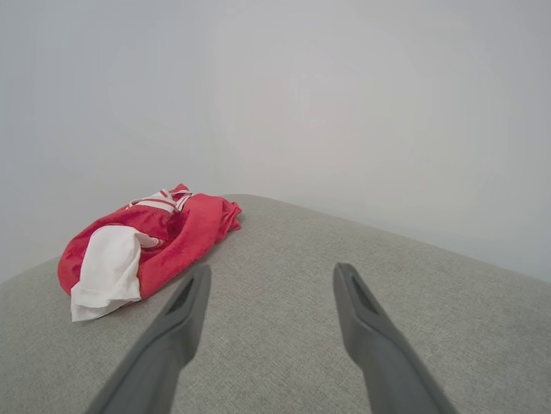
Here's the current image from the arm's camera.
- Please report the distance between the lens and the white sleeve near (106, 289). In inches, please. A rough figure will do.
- Somewhere near 12 in.
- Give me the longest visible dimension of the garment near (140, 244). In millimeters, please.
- About 220 mm.
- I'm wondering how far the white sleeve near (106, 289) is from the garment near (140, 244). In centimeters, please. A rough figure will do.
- Approximately 6 cm.
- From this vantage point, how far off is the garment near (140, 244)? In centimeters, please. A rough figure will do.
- 33 cm or so.
